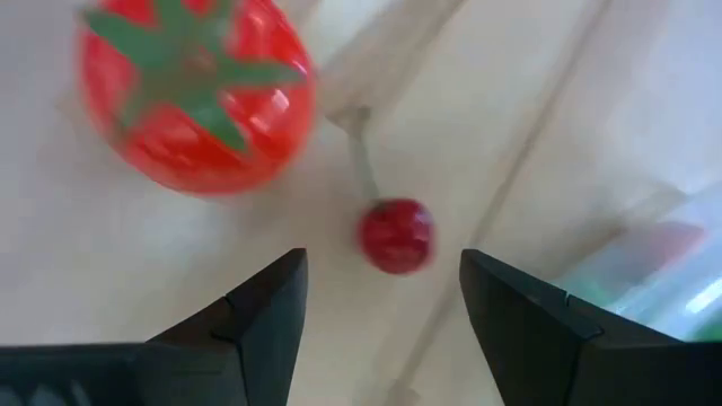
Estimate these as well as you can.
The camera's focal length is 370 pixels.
**Question:** Between the red tomato at pixel (194, 93) and the spot at pixel (244, 201), what's closest to the camera?
**Answer:** the red tomato at pixel (194, 93)

**Question:** Range to the spot at pixel (176, 34)?
**Answer:** approximately 80 mm

**Question:** What is the depth value of the small red cherry at pixel (395, 236)?
**Answer:** approximately 129 mm

**Question:** Checking: how far is the spot at pixel (212, 59) from my camera right now?
**Answer:** approximately 80 mm

**Question:** Verify: the spot at pixel (114, 321) has smaller depth from the camera than the spot at pixel (434, 262). True or false?
**Answer:** true

**Question:** Find the depth of the spot at pixel (63, 64).
**Answer:** approximately 113 mm

**Question:** How far do you reckon the spot at pixel (212, 59) is from the spot at pixel (244, 201)?
**Answer:** approximately 55 mm

**Question:** depth of the spot at pixel (499, 63)
**Answer:** approximately 155 mm

